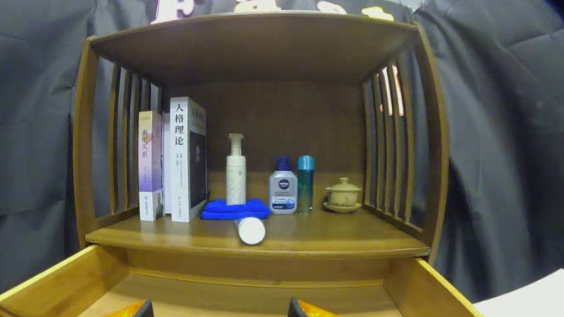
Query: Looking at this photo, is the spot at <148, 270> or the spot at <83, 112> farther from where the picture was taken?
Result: The spot at <148, 270>.
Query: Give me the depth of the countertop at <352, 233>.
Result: 437 millimeters.
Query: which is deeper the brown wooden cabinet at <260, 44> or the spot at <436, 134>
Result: The brown wooden cabinet at <260, 44>.
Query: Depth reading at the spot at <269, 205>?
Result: 600 millimeters.
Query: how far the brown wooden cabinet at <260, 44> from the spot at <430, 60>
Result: 305 millimeters.
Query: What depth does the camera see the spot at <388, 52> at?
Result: 490 millimeters.
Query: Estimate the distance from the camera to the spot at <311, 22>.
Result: 396 millimeters.
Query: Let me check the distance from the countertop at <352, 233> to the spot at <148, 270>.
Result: 384 millimeters.
